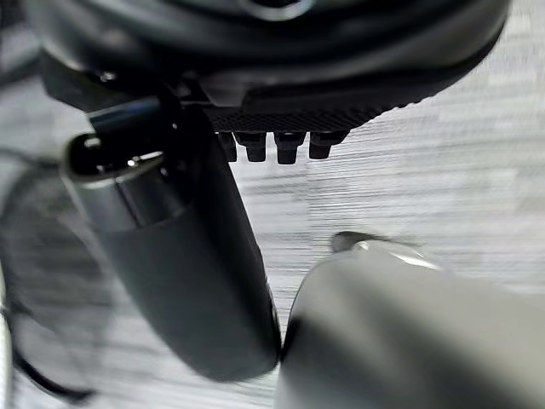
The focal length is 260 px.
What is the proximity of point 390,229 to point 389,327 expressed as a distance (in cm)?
54.5

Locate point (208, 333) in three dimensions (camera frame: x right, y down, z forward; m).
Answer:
(-0.016, 0.030, 0.064)

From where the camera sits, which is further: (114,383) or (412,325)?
(114,383)

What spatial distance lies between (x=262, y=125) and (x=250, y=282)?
1.70 inches

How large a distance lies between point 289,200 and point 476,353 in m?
0.578

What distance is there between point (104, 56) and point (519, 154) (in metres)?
0.703

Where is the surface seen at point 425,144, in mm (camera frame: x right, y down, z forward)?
(333, -145, 553)

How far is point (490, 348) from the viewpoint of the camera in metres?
0.066

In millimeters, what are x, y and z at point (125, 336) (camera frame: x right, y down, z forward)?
(-446, 381, 784)

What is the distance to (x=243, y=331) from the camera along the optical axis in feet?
0.221

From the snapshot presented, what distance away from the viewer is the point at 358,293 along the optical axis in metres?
0.097

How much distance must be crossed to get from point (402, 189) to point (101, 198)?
613 millimetres

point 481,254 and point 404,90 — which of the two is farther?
point 481,254

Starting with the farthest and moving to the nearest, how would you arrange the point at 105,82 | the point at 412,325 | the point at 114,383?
the point at 114,383 > the point at 412,325 > the point at 105,82

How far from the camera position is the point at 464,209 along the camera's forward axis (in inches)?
20.93

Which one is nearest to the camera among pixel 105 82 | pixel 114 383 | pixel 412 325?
pixel 105 82

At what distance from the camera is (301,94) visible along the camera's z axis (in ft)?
0.184

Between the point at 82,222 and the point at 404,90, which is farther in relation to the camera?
the point at 82,222

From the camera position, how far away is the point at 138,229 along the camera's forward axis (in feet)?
0.147

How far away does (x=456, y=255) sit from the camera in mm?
535

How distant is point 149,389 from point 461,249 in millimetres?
910

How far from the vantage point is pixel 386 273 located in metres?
0.106

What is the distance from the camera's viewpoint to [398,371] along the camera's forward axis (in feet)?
0.207
